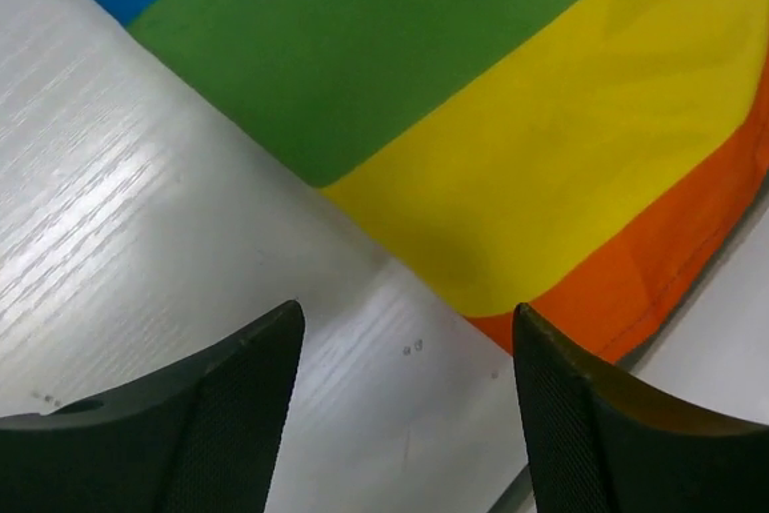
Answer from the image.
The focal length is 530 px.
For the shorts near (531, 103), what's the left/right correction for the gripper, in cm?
3.9 to the right
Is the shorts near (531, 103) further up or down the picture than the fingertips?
Up.
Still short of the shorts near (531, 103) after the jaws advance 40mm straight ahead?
Yes.
